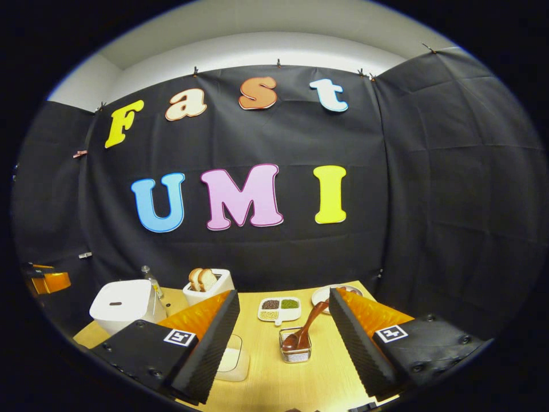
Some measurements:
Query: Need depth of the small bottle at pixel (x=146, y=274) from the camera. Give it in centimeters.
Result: 60.9 cm
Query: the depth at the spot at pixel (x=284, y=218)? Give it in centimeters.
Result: 85.0 cm
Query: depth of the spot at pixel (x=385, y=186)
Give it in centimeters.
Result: 90.5 cm
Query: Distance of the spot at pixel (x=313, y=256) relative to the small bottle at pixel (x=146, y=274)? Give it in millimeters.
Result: 809 mm
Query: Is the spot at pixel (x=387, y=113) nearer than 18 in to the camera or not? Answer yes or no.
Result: No
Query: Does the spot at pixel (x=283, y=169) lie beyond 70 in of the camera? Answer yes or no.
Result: No
